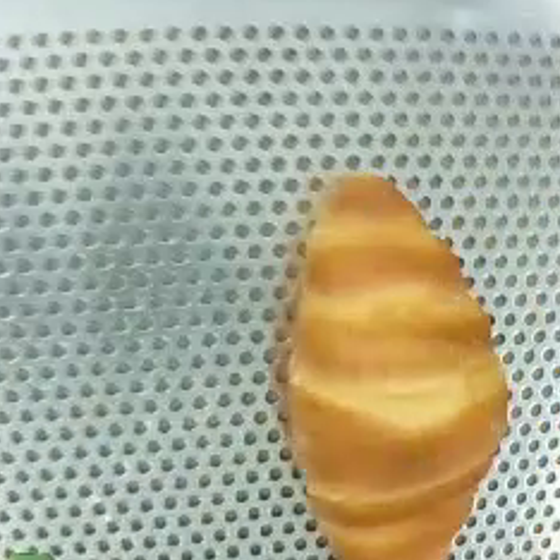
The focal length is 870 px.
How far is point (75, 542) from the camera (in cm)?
28.4
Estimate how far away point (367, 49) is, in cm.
27.0
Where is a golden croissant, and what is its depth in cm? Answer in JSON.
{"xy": [393, 369], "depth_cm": 24.5}
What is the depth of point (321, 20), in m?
0.264
